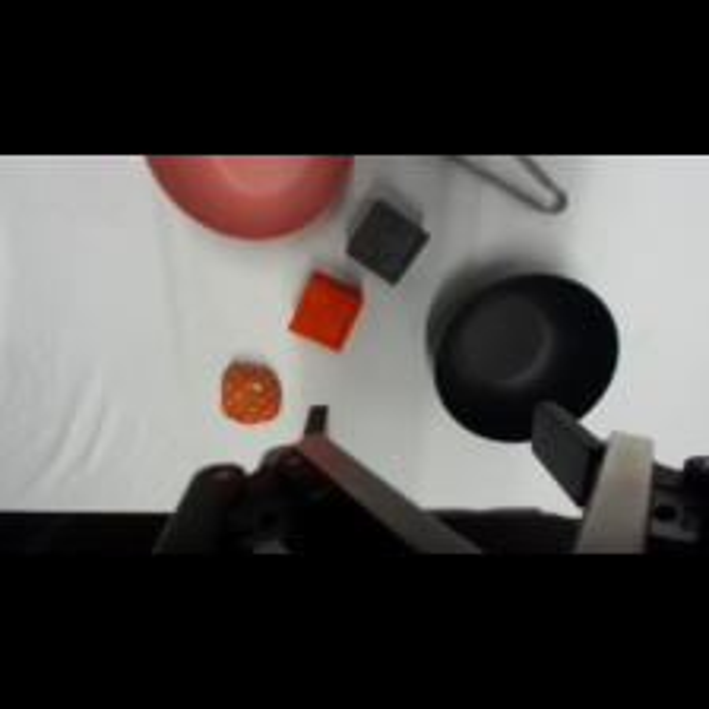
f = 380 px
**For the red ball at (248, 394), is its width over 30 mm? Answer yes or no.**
Yes.

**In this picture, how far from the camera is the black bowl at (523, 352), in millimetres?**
426 mm.

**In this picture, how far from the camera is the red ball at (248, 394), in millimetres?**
403 mm.

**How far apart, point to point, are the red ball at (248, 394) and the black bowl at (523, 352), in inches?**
12.0 in.

